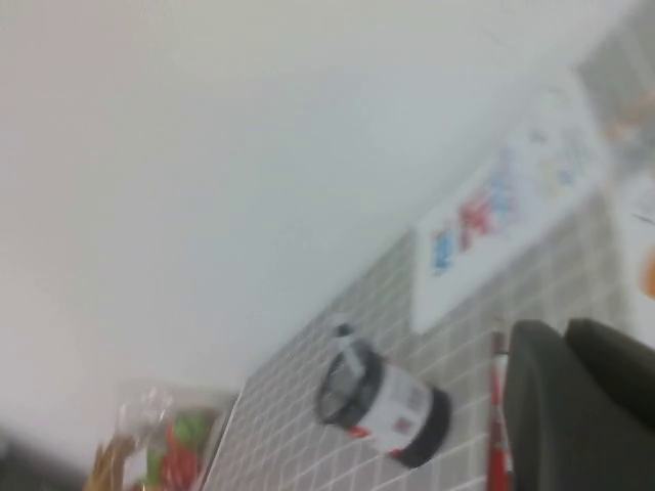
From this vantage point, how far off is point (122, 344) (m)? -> 0.971 metres.
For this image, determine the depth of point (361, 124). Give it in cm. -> 68.9 centimetres.
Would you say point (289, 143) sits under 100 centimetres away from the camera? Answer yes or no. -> Yes.
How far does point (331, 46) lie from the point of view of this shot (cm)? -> 63.8 centimetres.
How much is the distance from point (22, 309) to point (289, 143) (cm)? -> 52.3 centimetres.
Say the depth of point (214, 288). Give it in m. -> 0.872 metres.
